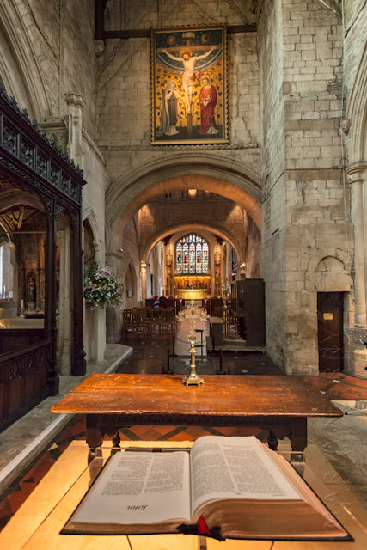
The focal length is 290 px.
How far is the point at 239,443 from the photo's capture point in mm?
1445

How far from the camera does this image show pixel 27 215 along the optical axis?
383 inches

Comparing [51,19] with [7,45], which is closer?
[7,45]

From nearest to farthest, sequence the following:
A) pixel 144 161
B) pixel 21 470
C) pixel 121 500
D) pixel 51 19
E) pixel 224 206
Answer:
1. pixel 121 500
2. pixel 21 470
3. pixel 51 19
4. pixel 144 161
5. pixel 224 206

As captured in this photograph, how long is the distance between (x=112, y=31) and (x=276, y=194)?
290 inches

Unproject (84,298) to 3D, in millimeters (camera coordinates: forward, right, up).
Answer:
(5891, -2002, -479)

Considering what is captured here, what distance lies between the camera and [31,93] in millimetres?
5820

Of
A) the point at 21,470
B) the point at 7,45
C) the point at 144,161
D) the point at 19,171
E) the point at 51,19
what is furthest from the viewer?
the point at 144,161

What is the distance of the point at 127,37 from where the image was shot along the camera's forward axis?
29.2 feet

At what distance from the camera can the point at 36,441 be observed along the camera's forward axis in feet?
9.96

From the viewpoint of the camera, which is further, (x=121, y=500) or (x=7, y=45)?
(x=7, y=45)

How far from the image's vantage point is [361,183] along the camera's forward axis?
5957 mm

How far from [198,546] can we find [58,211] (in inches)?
184

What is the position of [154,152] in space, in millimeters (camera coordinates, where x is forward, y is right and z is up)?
(8836, -888, 3720)

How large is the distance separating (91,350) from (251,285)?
14.8 feet

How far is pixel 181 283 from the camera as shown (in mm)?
26719

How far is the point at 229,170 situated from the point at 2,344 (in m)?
7.38

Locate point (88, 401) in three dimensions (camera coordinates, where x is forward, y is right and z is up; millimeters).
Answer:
(1932, -634, -842)

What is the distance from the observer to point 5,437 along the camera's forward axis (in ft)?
10.2

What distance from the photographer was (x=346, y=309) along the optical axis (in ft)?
20.4

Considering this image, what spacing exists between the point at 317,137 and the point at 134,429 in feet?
21.6

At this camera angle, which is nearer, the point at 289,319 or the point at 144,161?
the point at 289,319

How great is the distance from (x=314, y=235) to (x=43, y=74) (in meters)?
6.73
